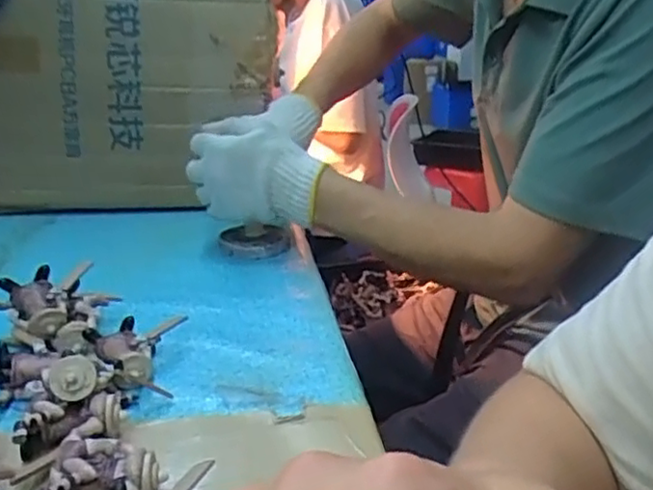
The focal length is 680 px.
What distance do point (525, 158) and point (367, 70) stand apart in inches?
15.14

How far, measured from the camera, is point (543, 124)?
0.553 meters

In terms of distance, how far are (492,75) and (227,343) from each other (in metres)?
0.383

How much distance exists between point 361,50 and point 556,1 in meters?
0.348

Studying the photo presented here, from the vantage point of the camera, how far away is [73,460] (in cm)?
36.0

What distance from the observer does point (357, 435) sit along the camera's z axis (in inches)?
17.18

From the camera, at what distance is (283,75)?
1.426 m

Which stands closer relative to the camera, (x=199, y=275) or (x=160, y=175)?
(x=199, y=275)

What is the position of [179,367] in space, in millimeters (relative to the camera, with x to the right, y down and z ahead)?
(-111, 92, 515)

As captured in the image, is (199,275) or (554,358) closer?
(554,358)

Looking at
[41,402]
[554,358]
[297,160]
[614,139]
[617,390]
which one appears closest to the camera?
[617,390]

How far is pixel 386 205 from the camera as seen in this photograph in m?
0.645

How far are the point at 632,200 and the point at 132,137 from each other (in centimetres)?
58.8

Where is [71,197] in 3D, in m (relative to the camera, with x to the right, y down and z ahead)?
(-0.325, -0.061, 0.872)

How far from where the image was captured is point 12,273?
690 mm

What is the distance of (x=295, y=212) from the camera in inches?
27.59

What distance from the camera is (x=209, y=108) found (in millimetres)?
877

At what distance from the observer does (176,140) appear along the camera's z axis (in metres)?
0.873

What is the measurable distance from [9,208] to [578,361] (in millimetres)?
782

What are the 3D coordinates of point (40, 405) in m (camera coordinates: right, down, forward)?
(-0.171, 0.096, 0.410)

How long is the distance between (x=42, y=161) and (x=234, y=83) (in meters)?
0.259

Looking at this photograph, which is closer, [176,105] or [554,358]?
[554,358]

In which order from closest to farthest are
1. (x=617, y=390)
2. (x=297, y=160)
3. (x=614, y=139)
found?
(x=617, y=390), (x=614, y=139), (x=297, y=160)
